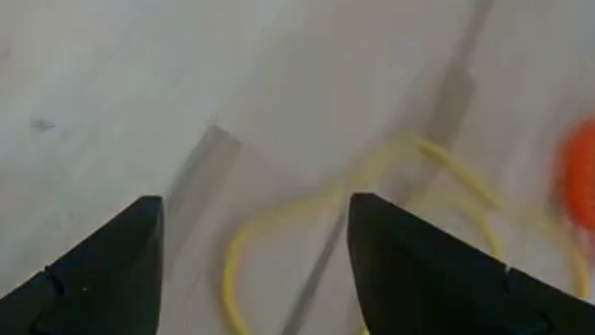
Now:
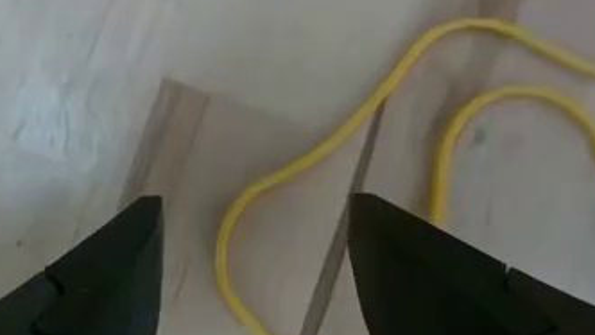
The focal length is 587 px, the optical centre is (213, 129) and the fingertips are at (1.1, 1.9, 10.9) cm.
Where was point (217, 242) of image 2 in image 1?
[226, 259]
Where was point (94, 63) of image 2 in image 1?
[165, 98]
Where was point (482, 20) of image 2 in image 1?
[431, 144]
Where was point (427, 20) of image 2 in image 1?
[395, 130]
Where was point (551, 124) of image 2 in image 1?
[466, 230]
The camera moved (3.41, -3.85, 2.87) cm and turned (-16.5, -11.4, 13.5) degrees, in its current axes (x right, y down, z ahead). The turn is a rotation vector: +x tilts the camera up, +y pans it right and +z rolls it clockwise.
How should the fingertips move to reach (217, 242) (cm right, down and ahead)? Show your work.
Match in image 1: (226, 259)
Lens distortion: small
Corrected for the turn = (226, 259) rotated by (16.5, 11.4, -13.5) degrees = (354, 69)
Parallax in y = 69 - 242 = -173 px
Pixels from centre = 69 - 129 = -60 px
Depth = (focal length · move down - pixels from centre · move ahead) / parallax = (587 · (-3.85) - (-60) · 2.87) / (-173) = (-2259.95 - (-172.2)) / (-173) = -2087.75 / (-173) = 12.1 cm
Right of the camera = (x - centre x) · depth / focal length = (217 - 213) · 12.1 / 587 = 0.1 cm
Down from the camera = (y - centre y) · depth / focal length = (242 - 129) · 12.1 / 587 = 2.3 cm
From the fingertips = (right, down, depth) - fingertips = (0.1, 2.3, 12.1) - (1.1, 1.9, 10.9) = (-1.0, 0.4, 1.2) cm
If I closed now, would that point be between the fingertips? maybe
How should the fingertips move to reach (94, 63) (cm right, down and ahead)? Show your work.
Match in image 1: (165, 98)
Lens distortion: small
Corrected for the turn = (165, 98) rotated by (16.5, 11.4, -13.5) degrees = (255, -79)
Parallax in x = 255 - 94 = 161 px
Pixels from centre = 255 - 213 = 42 px
Depth = (focal length · move right - pixels from centre · move ahead) / parallax = (587 · 3.41 - 42 · 2.87) / 161 = (2001.67 - 120.54) / 161 = 1881.13 / 161 = 11.7 cm
Right of the camera = (x - centre x) · depth / focal length = (94 - 213) · 11.7 / 587 = -2.4 cm
Down from the camera = (y - centre y) · depth / focal length = (63 - 129) · 11.7 / 587 = -1.3 cm
From the fingertips = (right, down, depth) - fingertips = (-2.4, -1.3, 11.7) - (1.1, 1.9, 10.9) = (-3.5, -3.2, 0.8) cm
If I closed now, would that point be between the fingertips? no
